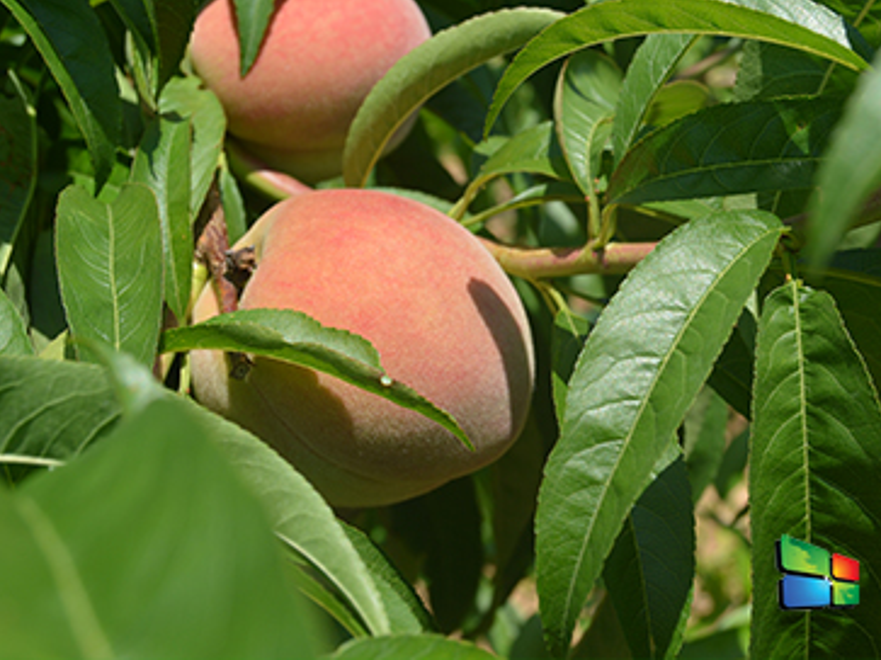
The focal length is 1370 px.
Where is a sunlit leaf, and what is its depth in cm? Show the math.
Position in the image: (307, 353)
Opposite edges: (166, 331), (469, 440)
Size in the image = sqrt((469 - 166)^2 + (440 - 331)^2) = 322 px
True size: about 6.4 cm
Depth = focal length * true size / size in the image = 1370 * 6.4 / 322 = 27.2 cm
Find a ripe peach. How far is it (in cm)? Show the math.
Position in the image: (408, 331)
Opposite edges: (285, 202), (462, 474)
Size in the image = sqrt((462 - 285)^2 + (474 - 202)^2) = 325 px
True size: about 7.3 cm
Depth = focal length * true size / size in the image = 1370 * 7.3 / 325 = 30.8 cm
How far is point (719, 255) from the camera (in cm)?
27.4
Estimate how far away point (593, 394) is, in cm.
26.1
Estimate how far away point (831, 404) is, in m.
0.272
